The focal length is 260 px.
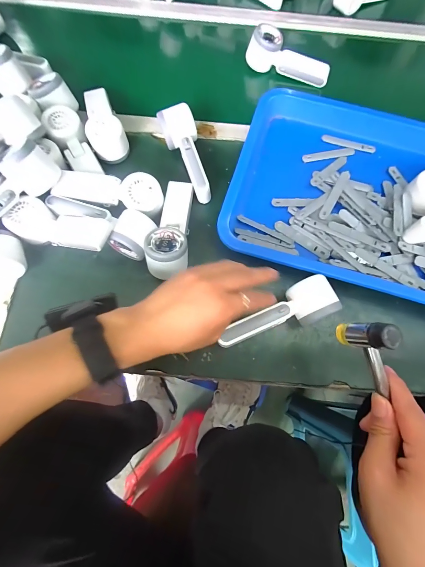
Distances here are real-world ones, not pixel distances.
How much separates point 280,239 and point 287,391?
0.841 meters

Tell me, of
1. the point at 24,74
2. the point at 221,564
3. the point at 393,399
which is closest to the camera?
the point at 393,399

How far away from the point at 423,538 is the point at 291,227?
0.355 m

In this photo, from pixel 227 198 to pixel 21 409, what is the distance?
1.127ft

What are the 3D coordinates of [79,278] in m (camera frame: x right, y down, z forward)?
(-0.210, -0.007, 0.417)

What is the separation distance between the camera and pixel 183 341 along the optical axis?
25.3 centimetres

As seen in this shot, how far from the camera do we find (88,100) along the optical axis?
1.539ft

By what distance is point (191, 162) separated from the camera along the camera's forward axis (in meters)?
0.411

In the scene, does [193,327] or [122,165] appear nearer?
[193,327]

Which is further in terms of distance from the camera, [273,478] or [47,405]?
[273,478]

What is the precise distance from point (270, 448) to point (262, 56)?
2.271ft

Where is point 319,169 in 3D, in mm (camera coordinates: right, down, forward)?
(189, -200, 462)

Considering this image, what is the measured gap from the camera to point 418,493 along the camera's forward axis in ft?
0.639

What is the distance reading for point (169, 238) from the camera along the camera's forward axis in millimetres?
363

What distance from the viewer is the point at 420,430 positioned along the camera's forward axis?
0.212m

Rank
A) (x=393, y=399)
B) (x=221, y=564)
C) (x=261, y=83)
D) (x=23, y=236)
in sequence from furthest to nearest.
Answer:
(x=261, y=83), (x=23, y=236), (x=221, y=564), (x=393, y=399)

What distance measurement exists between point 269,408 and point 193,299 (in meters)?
0.891

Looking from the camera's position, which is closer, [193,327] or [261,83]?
[193,327]

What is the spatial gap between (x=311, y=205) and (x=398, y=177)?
171 millimetres

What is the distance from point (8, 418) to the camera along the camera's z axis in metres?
0.201

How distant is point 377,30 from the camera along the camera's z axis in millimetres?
614

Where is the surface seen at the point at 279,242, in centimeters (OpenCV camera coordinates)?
(10.3, -6.4, 40.7)

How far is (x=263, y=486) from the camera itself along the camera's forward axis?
29.3 centimetres
